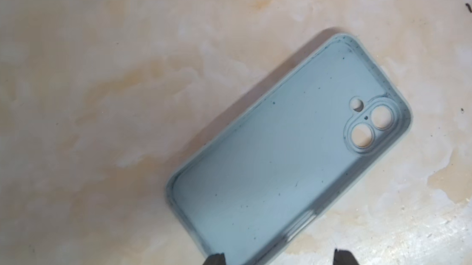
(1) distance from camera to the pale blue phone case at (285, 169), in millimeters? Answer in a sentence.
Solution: From the viewpoint of this photo, the pale blue phone case at (285, 169) is 179 millimeters away.
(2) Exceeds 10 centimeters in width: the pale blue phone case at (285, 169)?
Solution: no
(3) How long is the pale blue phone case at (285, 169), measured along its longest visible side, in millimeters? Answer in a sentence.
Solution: Lengthwise, the pale blue phone case at (285, 169) comes in at around 153 millimeters.
